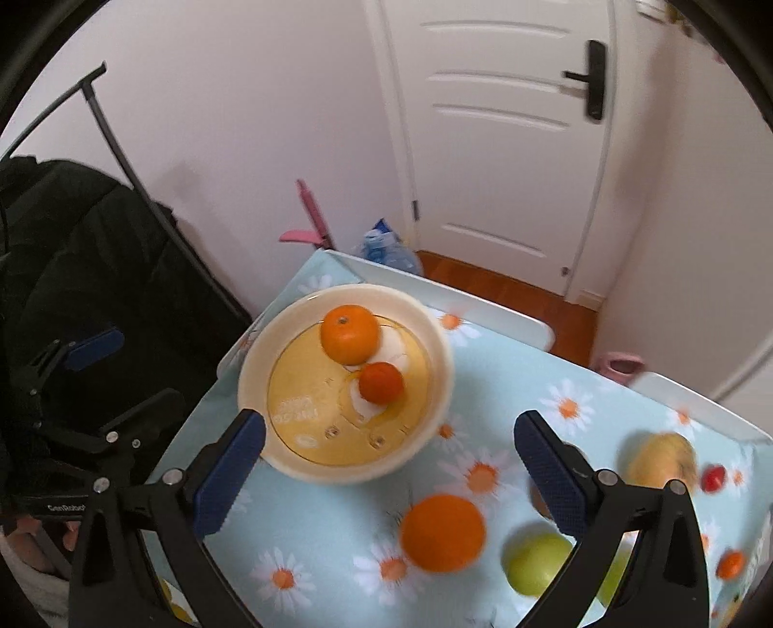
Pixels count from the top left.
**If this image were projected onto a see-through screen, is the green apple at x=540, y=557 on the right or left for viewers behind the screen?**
Left

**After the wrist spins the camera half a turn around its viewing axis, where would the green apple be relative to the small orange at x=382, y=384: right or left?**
Left

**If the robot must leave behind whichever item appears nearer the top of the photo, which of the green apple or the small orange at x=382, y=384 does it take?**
The green apple

